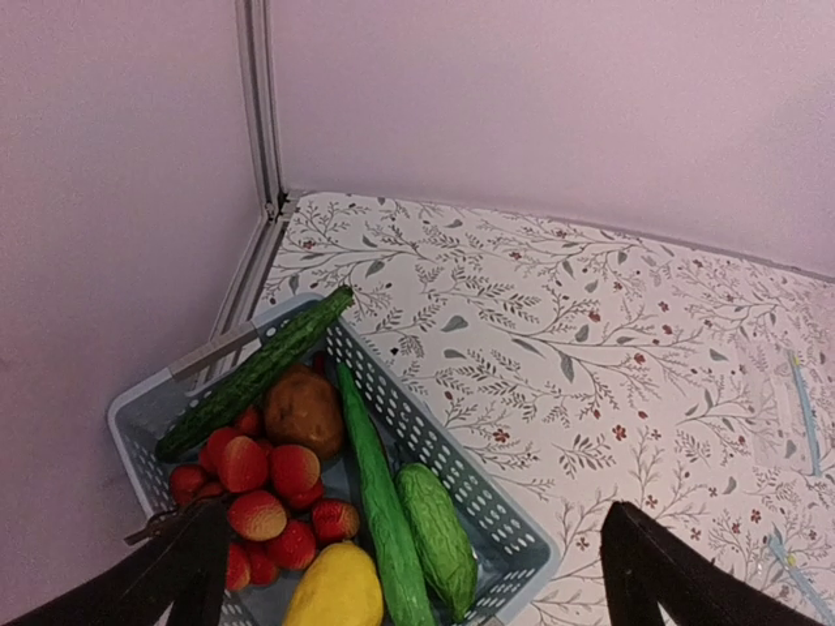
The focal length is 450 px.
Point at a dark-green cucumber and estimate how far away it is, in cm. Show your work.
Pixel: (255, 373)
Edges: (242, 361), (267, 388)
Size in pixels = sqrt((267 - 242)^2 + (388 - 361)^2) = 37 px
Real size: about 2.9 cm
Depth = focal length * real size / size in pixels = 450 * 2.9 / 37 = 35.3 cm
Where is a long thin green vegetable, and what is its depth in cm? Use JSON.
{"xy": [375, 491], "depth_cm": 30.6}
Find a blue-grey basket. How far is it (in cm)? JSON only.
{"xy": [445, 449], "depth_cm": 31.3}
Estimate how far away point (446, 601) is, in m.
0.28
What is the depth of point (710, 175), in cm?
54.3
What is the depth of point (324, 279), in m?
0.50
